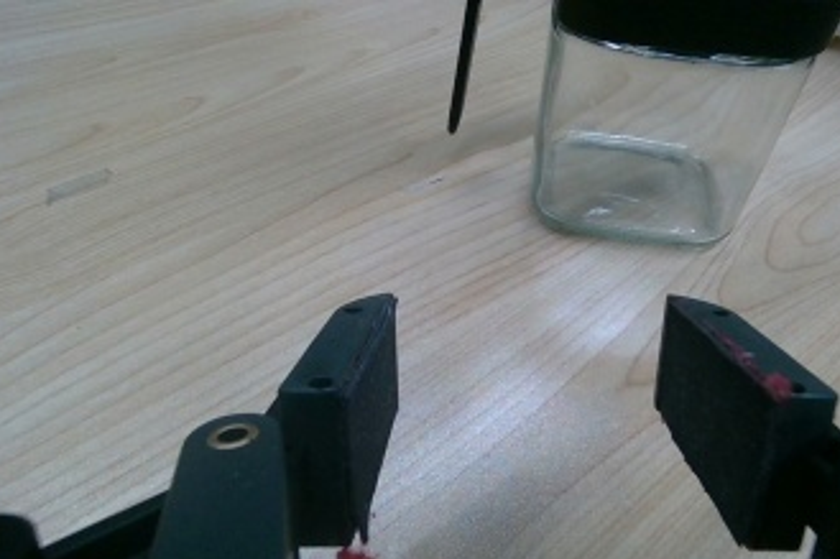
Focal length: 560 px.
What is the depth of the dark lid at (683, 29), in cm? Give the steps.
True size ≈ 6.5 cm
Endpoints: (568, 29), (833, 29)
Size in the image = 833 - 568 = 265 px
Distance = focal length * true size / size in the image = 560 * 6.5 / 265 = 13.7 cm
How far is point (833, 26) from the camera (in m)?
0.138
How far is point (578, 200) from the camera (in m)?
0.183
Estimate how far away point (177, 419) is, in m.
0.140
